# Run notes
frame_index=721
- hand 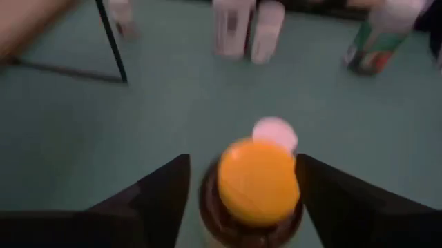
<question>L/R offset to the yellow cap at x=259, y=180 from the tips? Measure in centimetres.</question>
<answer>right: 1.1 centimeters</answer>
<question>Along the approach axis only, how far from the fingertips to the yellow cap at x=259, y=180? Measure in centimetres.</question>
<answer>1.3 centimeters</answer>
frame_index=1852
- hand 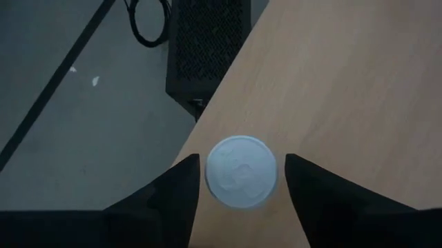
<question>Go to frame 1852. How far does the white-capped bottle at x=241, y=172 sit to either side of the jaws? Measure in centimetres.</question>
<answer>left: 0.2 centimeters</answer>
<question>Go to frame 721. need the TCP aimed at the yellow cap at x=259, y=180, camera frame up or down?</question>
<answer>down</answer>
